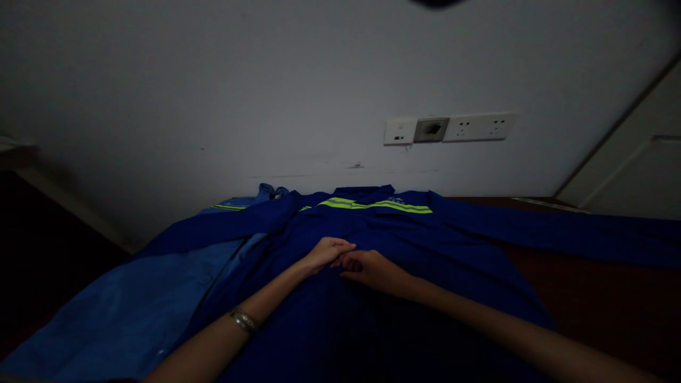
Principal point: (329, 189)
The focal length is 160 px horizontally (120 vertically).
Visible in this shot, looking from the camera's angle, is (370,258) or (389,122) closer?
(370,258)

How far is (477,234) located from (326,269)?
370mm

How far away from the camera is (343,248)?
343 millimetres

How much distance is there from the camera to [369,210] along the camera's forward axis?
0.491m

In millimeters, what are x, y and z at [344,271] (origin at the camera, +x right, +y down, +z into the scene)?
(30, 211, 320)

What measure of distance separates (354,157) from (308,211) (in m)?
0.287

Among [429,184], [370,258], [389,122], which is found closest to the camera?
[370,258]

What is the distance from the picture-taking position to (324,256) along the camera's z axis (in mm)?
317

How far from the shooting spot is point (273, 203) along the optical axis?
1.928ft

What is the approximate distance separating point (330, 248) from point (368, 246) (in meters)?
0.090

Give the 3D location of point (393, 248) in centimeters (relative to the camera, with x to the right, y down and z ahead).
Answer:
(13.5, 16.7, 35.1)

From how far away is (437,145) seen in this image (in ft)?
1.681

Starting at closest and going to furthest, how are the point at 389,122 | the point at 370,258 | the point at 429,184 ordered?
the point at 370,258 → the point at 389,122 → the point at 429,184

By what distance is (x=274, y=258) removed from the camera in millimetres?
356

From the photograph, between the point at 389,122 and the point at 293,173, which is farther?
the point at 293,173

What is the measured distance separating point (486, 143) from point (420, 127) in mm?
214

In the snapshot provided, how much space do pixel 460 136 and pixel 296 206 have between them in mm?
578

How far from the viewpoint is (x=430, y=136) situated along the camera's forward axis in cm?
49.2

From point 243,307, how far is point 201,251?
24.3 centimetres

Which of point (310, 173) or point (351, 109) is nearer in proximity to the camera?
point (351, 109)

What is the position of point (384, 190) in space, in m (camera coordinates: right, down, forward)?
(0.202, 0.008, 0.604)

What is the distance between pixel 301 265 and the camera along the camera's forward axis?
30.0cm

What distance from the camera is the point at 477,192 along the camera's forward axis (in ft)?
1.830
